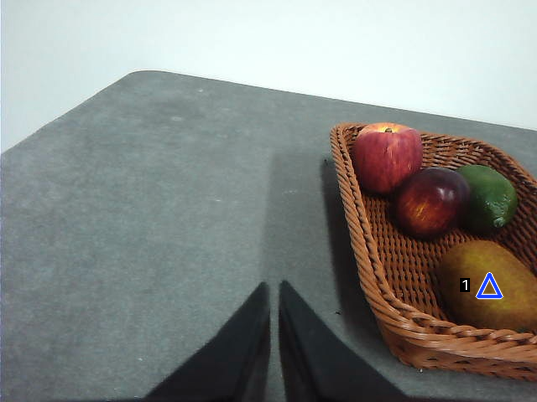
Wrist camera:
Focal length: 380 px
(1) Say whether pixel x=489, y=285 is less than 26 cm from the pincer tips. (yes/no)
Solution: Yes
